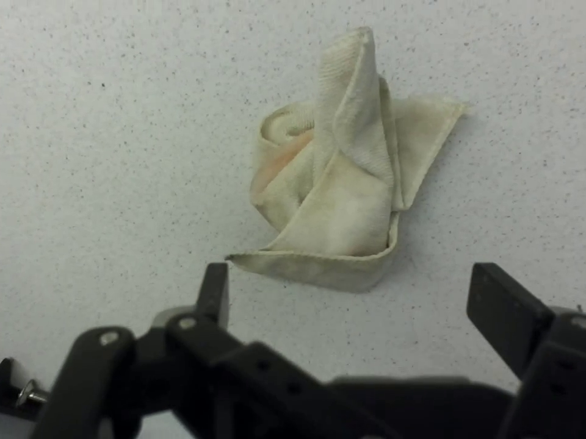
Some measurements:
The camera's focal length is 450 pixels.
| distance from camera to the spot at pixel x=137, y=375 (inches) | 4 |
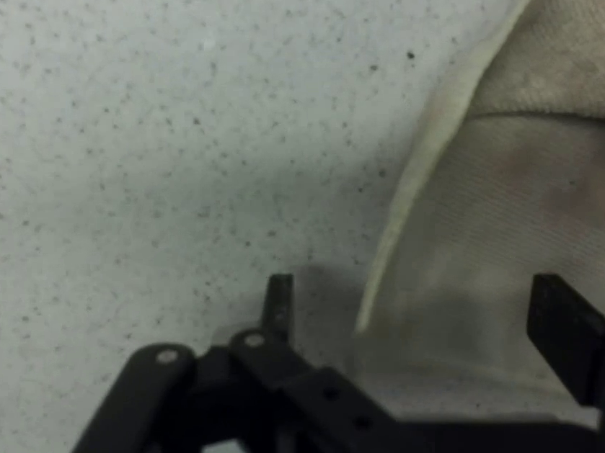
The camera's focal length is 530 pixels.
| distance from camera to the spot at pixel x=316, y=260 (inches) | 8 |
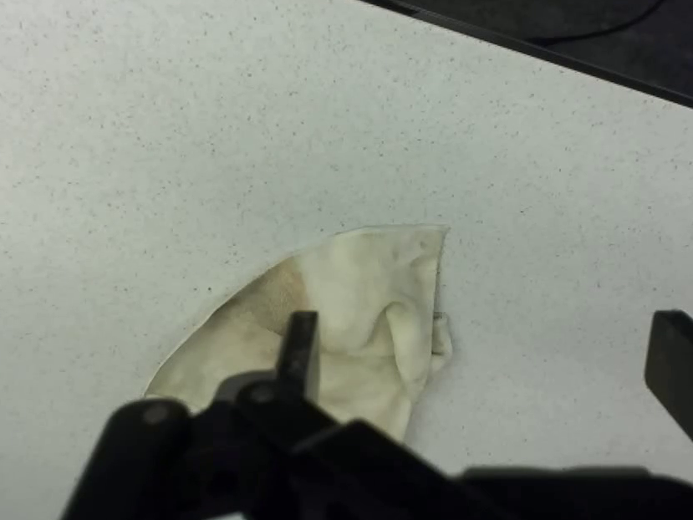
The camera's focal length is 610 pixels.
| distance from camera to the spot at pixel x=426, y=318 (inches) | 20 |
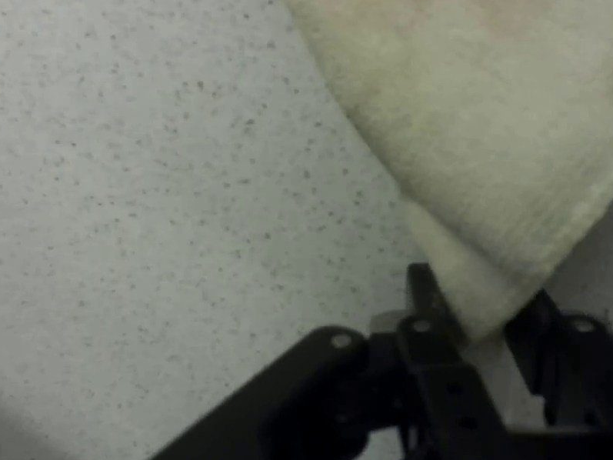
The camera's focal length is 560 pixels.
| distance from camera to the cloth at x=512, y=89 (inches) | 5 |
